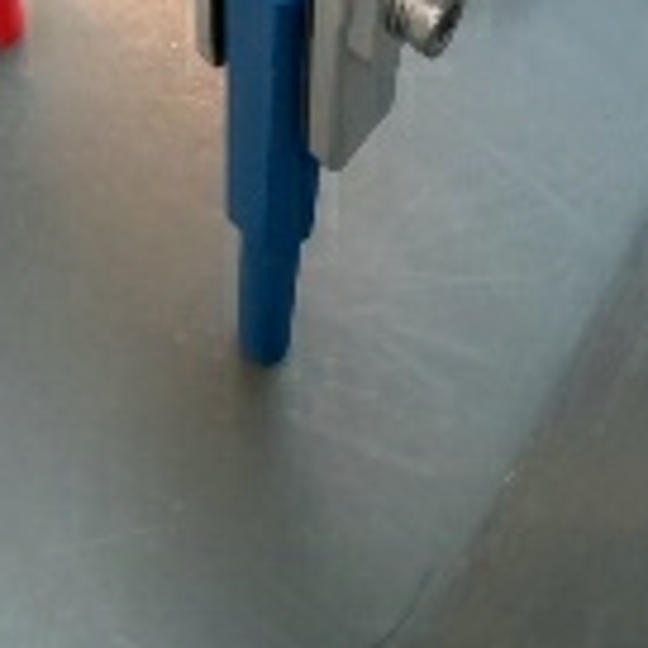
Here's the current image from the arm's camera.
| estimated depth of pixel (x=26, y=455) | 18.9 cm |
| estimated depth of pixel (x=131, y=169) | 22.6 cm |
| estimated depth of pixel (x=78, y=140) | 22.7 cm |
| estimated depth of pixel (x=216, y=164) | 23.0 cm |
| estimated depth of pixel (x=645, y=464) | 17.6 cm |
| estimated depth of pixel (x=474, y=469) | 20.4 cm |
